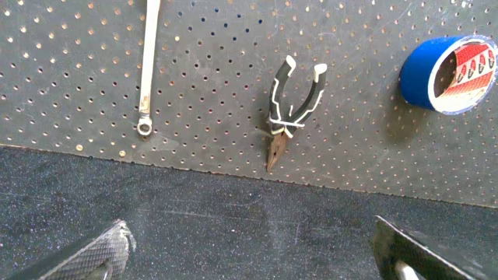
TCP delta to the blue tape roll = right 21 centimeters; up 3 centimeters; forward 27 centimeters
distance from fingertips to the wrench = 27 centimeters
sideways alignment to the pliers = right 4 centimeters
